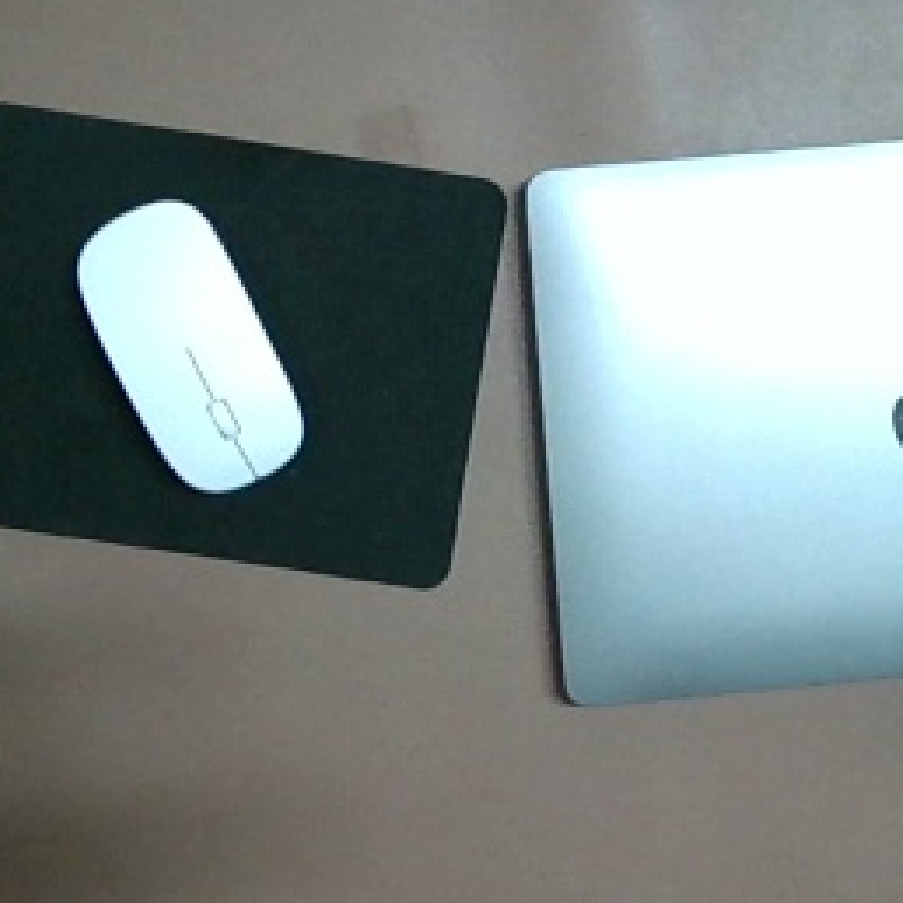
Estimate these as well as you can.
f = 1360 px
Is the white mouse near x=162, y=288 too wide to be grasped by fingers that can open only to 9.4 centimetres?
no
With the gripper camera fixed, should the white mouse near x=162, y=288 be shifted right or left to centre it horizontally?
right
